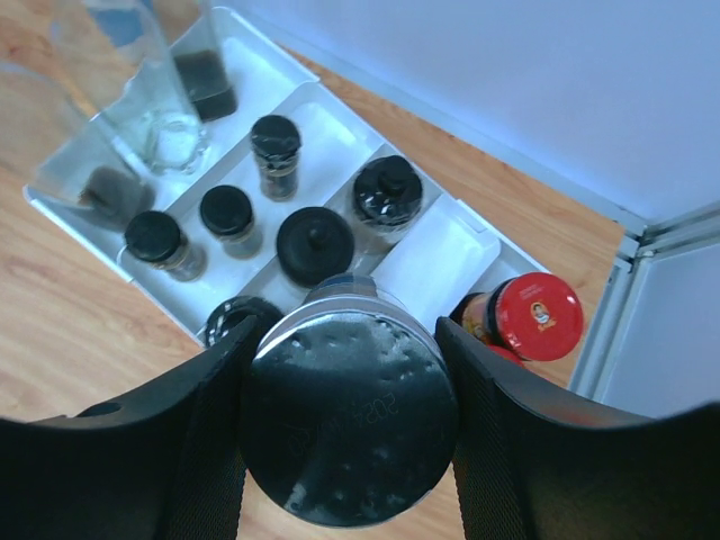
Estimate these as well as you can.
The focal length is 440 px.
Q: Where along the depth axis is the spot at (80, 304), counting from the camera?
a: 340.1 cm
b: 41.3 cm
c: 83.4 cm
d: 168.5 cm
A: b
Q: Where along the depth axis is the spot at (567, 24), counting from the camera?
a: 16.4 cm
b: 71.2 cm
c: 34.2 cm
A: c
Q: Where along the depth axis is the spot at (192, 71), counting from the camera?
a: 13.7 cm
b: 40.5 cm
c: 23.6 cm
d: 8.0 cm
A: b
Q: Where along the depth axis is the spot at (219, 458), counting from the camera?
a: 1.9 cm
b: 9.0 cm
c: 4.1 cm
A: b
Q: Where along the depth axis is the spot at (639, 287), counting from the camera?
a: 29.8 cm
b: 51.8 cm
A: b
